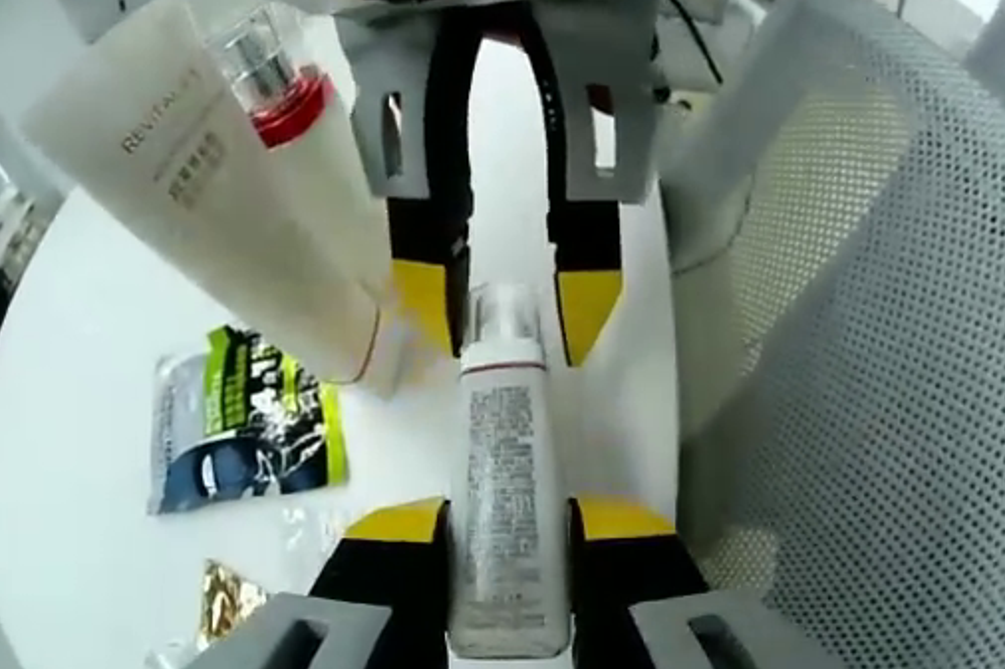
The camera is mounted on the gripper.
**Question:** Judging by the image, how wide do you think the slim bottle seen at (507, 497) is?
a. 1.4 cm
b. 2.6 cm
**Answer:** b. 2.6 cm

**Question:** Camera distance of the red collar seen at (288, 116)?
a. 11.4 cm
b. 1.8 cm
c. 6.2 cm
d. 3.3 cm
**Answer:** a. 11.4 cm

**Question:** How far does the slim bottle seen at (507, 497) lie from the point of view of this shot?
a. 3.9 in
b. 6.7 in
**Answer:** a. 3.9 in

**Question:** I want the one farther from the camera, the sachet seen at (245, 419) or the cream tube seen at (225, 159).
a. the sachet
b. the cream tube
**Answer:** a. the sachet

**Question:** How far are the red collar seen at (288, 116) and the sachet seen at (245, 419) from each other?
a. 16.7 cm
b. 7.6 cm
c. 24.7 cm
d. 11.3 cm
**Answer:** a. 16.7 cm

